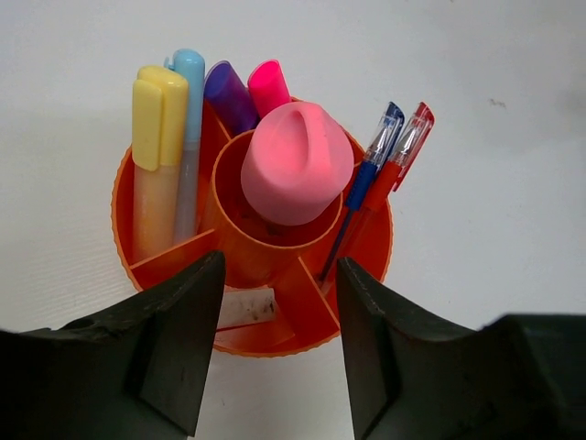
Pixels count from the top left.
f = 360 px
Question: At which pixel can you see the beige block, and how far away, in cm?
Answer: (x=245, y=307), 22.4 centimetres

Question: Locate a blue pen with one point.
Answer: (x=371, y=169)

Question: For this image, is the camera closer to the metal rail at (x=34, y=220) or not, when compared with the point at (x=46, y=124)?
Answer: No metal rail visible

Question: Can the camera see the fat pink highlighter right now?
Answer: Yes

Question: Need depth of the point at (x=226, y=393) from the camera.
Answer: Roughly 23.6 centimetres

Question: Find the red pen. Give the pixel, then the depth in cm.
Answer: (x=403, y=151), 20.3 centimetres

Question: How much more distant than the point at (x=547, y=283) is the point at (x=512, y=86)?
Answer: Roughly 10.0 centimetres

